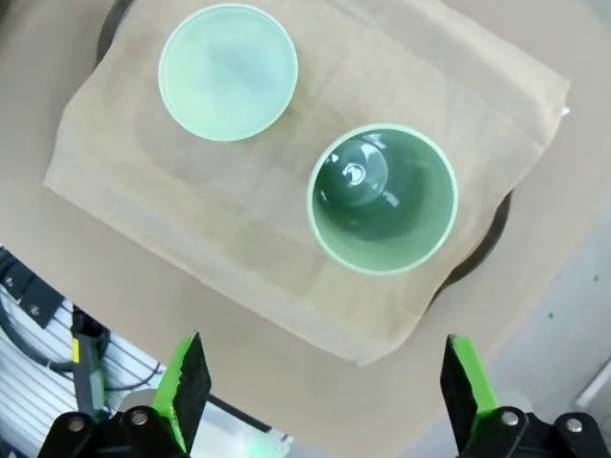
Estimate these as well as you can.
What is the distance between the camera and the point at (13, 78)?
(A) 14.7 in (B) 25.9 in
(A)
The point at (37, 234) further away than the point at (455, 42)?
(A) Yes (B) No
(A)
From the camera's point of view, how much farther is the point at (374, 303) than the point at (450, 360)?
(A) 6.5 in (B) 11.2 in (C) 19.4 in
(B)
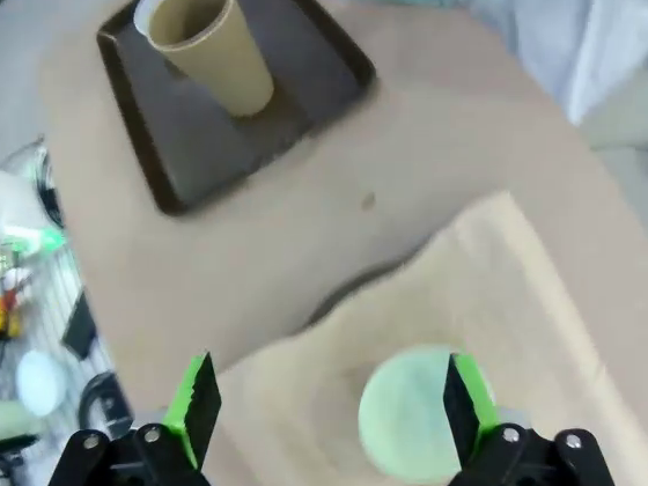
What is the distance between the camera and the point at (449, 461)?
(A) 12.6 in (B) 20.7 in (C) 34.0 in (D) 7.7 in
(A)
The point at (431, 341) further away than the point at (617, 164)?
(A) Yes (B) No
(B)
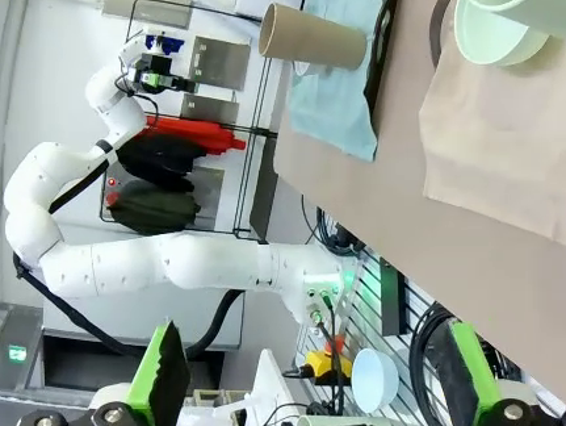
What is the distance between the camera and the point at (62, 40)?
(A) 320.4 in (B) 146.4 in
(B)
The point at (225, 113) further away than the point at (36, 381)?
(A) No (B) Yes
(B)
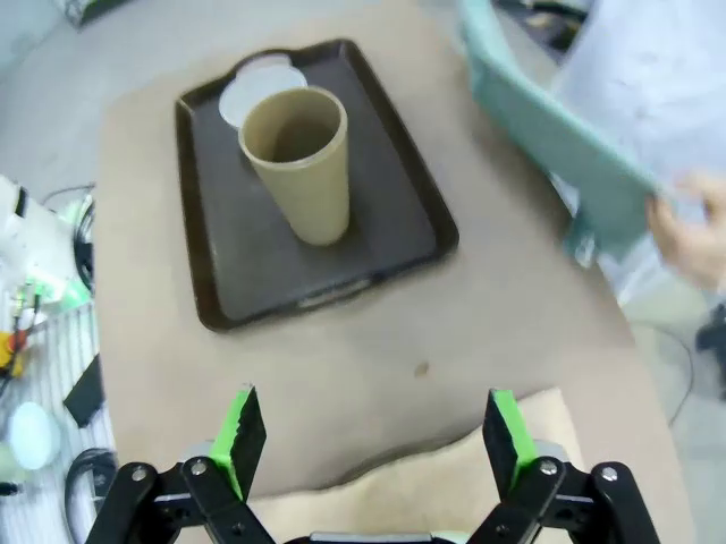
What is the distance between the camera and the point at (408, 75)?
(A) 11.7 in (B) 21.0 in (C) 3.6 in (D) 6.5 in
(B)
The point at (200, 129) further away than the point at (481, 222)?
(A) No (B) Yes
(B)
